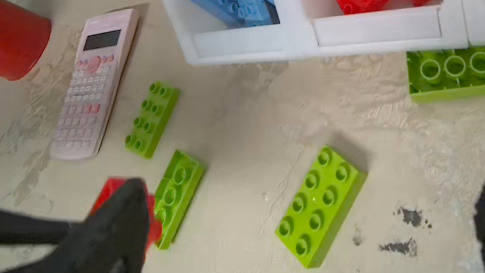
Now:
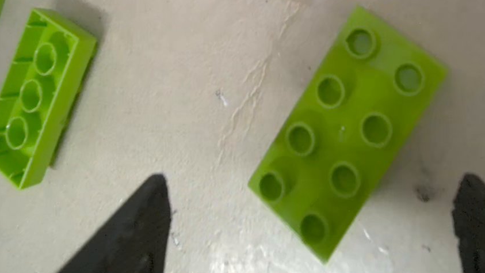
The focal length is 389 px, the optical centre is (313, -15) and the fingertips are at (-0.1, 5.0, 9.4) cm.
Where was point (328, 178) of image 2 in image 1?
[308, 223]
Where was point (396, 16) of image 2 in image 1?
[343, 148]
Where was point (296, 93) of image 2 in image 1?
[299, 191]
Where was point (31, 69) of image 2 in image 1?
[171, 182]
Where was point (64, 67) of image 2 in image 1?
[188, 180]
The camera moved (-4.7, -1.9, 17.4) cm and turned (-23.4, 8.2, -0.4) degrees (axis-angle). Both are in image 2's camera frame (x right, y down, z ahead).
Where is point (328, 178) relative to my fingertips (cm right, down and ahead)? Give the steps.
In image 1: (308, 223)
Lens distortion: small, but non-square pixels can throw off triangulation
Depth ~ 11.0 cm
Right of the camera ~ 0.4 cm
Down from the camera ~ 5.1 cm
From the fingertips = (right, down, depth) - fingertips = (0.4, 5.1, 11.0) - (-0.1, 5.0, 9.4) = (0.5, 0.1, 1.6) cm
Is that point where the fingertips would close? maybe
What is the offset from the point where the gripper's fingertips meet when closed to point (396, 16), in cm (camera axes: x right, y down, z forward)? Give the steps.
In image 1: (343, 148)
Lens distortion: small
Corrected for the turn = (343, 148) rotated by (23.4, -8.2, 0.4) degrees = (286, -20)
Shift in x = 286 - 396 = -110 px
Pixels from centre = 286 - 313 = -27 px
Depth = (focal length * move right - pixels from centre * move ahead) / shift = (389 * (-4.7) - (-27) * 17.4) / (-110) = (-1828.3 - (-469.8)) / (-110) = -1358.5 / (-110) = 12.3 cm
Right of the camera = (x - centre x) * depth / focal length = (396 - 313) * 12.3 / 389 = 2.6 cm
Down from the camera = (y - centre y) * depth / focal length = (16 - (-15)) * 12.3 / 389 = 1.0 cm
From the fingertips = (right, down, depth) - fingertips = (2.6, 1.0, 12.3) - (-0.1, 5.0, 9.4) = (2.7, -4.0, 2.9) cm
Is that point where the fingertips would close? no
